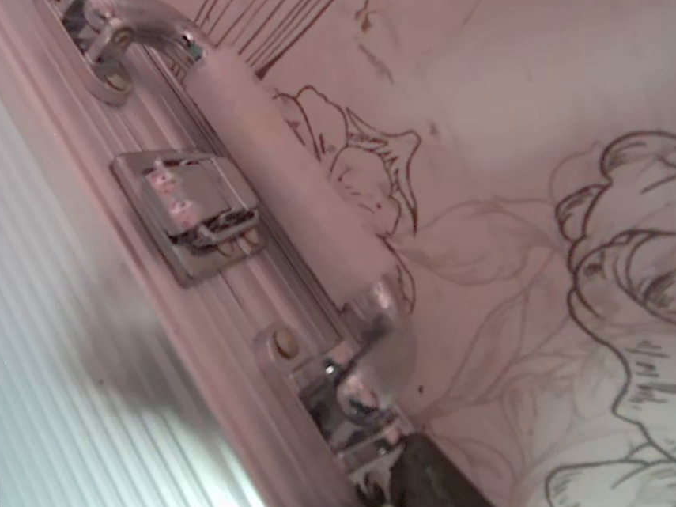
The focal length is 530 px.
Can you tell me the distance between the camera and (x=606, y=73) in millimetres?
124

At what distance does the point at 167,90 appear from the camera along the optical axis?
0.430 feet

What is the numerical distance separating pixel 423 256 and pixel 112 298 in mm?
76

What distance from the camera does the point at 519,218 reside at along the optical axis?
0.134 meters

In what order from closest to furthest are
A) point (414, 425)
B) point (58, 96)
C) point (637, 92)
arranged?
1. point (58, 96)
2. point (637, 92)
3. point (414, 425)

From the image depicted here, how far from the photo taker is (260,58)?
145 millimetres

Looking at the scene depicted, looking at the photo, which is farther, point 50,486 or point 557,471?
point 557,471

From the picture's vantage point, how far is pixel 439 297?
0.143 metres

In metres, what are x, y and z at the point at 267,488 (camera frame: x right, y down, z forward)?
(-0.013, 0.037, 0.098)

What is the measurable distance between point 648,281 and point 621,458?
3.5 centimetres

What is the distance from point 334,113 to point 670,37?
0.221 ft

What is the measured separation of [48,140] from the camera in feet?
0.325

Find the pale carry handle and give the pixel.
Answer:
(266,146)

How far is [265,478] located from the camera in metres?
0.098

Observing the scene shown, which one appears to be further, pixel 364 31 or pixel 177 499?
pixel 364 31

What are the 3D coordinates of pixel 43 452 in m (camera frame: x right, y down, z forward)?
(-0.066, 0.042, 0.115)

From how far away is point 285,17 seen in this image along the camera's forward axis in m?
0.141

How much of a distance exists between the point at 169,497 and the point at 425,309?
7.3cm
